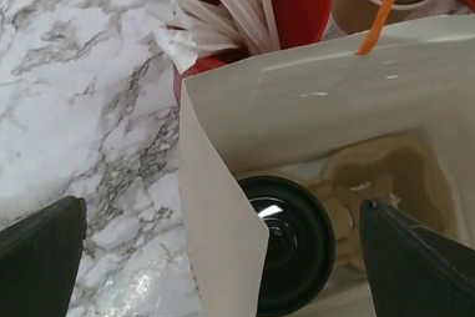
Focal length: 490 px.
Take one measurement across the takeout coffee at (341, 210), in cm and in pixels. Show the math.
Physical size ≈ 9.0 cm
Endpoints: (327, 160), (359, 271)
Size in pixels = √((359 − 327)² + (271 − 160)²) = 116 px
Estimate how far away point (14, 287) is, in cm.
10.3
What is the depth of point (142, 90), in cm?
44.5
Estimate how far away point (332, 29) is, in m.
0.48
